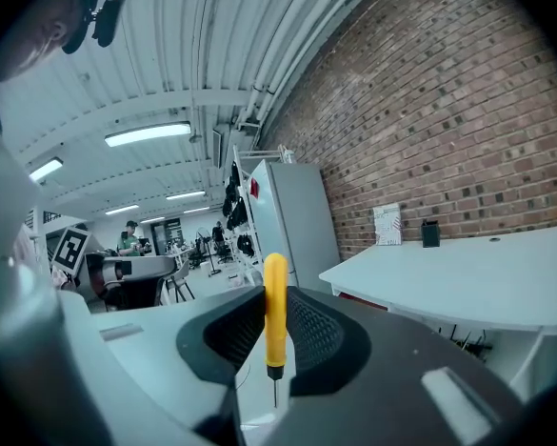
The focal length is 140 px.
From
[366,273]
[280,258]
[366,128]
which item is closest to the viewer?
[280,258]

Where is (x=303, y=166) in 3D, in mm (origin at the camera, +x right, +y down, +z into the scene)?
(209, -476, 1147)

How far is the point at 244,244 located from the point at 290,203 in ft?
3.325

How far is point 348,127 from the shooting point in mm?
906

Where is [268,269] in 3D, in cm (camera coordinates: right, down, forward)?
(-0.8, 3.6, 10.8)

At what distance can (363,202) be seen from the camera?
979mm

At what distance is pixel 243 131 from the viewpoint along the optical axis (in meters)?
1.949

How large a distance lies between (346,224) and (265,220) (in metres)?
0.692

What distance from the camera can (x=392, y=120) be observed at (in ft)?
2.027

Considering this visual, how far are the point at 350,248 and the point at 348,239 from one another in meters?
0.078

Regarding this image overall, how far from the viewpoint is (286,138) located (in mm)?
1672

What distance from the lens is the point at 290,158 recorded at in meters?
1.172

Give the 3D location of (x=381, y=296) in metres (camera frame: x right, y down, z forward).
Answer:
(0.343, 0.250, 0.395)

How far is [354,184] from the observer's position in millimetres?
1008

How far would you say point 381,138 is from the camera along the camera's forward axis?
72.6 cm

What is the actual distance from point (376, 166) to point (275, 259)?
1.050 m

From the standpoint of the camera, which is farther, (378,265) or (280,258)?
(378,265)

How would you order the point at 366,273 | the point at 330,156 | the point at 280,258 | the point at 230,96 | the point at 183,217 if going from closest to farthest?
1. the point at 280,258
2. the point at 366,273
3. the point at 330,156
4. the point at 230,96
5. the point at 183,217

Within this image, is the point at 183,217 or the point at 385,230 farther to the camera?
the point at 183,217

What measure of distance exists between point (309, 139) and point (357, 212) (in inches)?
34.11

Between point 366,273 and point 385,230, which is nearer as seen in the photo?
point 366,273

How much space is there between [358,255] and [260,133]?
7.873 ft

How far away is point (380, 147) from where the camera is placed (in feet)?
2.468
